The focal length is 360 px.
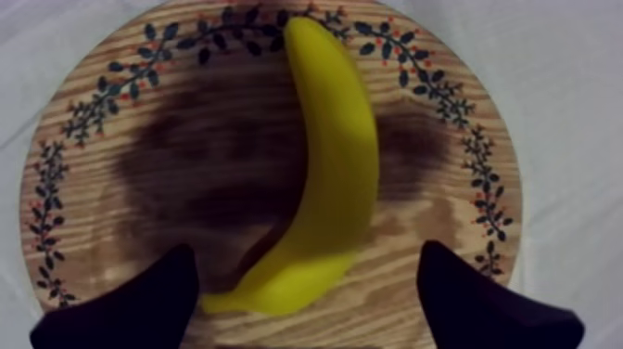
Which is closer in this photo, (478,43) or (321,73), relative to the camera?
(321,73)

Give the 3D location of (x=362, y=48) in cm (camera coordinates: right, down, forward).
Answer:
(1.8, -5.7, 15.4)

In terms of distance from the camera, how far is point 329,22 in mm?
148

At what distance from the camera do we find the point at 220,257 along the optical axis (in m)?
0.182

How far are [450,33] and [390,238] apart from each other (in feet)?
0.372

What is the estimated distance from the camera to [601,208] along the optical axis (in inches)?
8.86

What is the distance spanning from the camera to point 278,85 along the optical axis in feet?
0.515

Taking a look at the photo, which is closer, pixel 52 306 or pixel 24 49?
pixel 24 49

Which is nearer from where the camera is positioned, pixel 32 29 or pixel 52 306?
pixel 32 29

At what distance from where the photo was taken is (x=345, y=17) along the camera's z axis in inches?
5.84

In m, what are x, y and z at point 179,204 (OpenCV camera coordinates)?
(-0.071, 0.014, 0.169)

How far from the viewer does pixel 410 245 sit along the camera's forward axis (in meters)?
0.197

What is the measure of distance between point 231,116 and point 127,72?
0.053m

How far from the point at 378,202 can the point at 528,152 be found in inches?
4.03

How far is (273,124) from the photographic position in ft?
0.540

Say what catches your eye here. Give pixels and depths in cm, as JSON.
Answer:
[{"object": "banana", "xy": [334, 158], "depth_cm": 14.0}, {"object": "wooden board", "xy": [148, 176], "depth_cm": 16.2}]

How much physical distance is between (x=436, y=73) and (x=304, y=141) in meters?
0.071

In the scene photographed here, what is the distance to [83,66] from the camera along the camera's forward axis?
13.4cm
